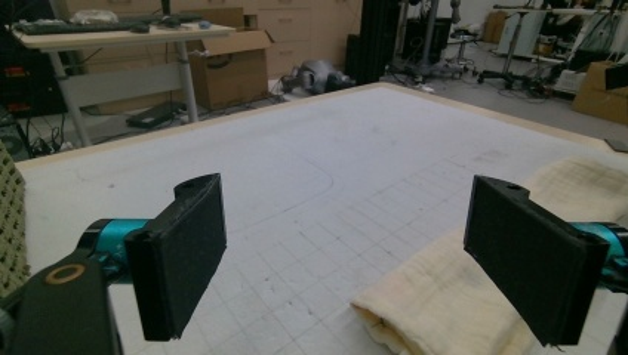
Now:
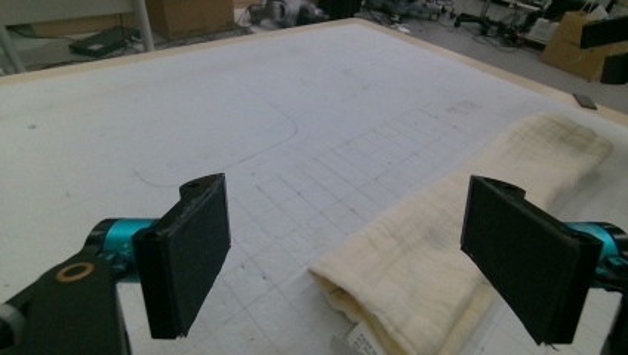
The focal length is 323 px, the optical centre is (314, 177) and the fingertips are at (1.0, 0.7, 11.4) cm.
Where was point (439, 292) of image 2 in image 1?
[477, 325]
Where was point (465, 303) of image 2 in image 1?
[505, 338]
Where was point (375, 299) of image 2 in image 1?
[414, 328]
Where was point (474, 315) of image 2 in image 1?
[516, 350]
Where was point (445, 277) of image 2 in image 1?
[482, 311]
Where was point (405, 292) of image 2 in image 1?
[443, 325]
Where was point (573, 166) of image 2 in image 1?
[608, 207]
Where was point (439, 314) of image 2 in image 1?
[478, 345]
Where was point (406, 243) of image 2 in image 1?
[442, 280]
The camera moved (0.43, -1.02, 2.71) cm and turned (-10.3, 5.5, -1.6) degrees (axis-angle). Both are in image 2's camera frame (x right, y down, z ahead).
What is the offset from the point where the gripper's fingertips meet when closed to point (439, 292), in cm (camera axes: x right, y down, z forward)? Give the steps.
In image 1: (477, 325)
Lens distortion: small
Corrected for the turn = (477, 325) rotated by (10.3, -5.5, 1.6) degrees = (428, 259)
Disparity in y = 259 - 292 = -33 px
Pixels from centre = 259 - 177 = 82 px
Depth = (focal length * move down - pixels from centre * move ahead) / disparity = (323 * (-1.02) - 82 * 2.71) / (-33) = (-329.46 - 222.22) / (-33) = -551.68 / (-33) = 16.7 cm
Right of the camera = (x - centre x) * depth / focal length = (439 - 314) * 16.7 / 323 = 6.5 cm
Down from the camera = (y - centre y) * depth / focal length = (292 - 177) * 16.7 / 323 = 5.9 cm
Offset = (right, down, depth) - fingertips = (6.5, 5.9, 16.7) - (1.0, 0.7, 11.4) = (5.5, 5.2, 5.3) cm
If I closed now, would that point be between the fingertips? no
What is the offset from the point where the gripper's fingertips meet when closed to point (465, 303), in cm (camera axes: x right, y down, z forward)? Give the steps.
In image 1: (505, 338)
Lens distortion: small
Corrected for the turn = (505, 338) rotated by (10.3, -5.5, 1.6) degrees = (451, 269)
Disparity in y = 269 - 303 = -34 px
Pixels from centre = 269 - 177 = 92 px
Depth = (focal length * move down - pixels from centre * move ahead) / disparity = (323 * (-1.02) - 92 * 2.71) / (-34) = (-329.46 - 249.32) / (-34) = -578.78 / (-34) = 17.0 cm
Right of the camera: about 8.1 cm
Down from the camera: about 6.7 cm
Offset = (right, down, depth) - fingertips = (8.1, 6.7, 17.0) - (1.0, 0.7, 11.4) = (7.1, 6.0, 5.6) cm
If I closed now, would that point be between the fingertips? no
